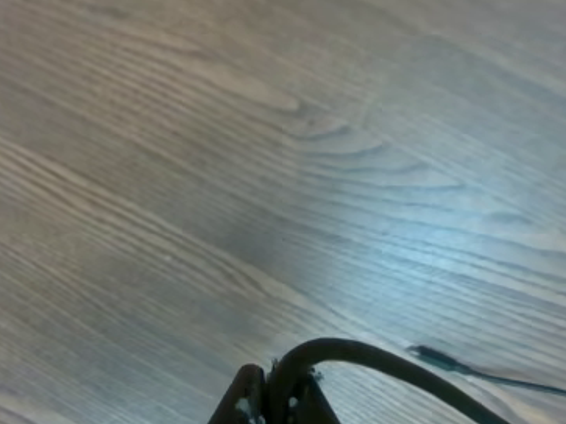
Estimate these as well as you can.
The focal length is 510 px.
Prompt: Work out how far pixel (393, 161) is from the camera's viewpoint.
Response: 0.37 m.

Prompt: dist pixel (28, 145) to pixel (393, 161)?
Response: 0.27 m.

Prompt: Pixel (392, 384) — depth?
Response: 0.36 m.

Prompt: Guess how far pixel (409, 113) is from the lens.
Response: 0.37 m.

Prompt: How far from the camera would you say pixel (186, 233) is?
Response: 0.37 m.

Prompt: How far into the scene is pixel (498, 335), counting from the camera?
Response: 0.36 m.

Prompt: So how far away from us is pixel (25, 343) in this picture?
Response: 0.37 m.

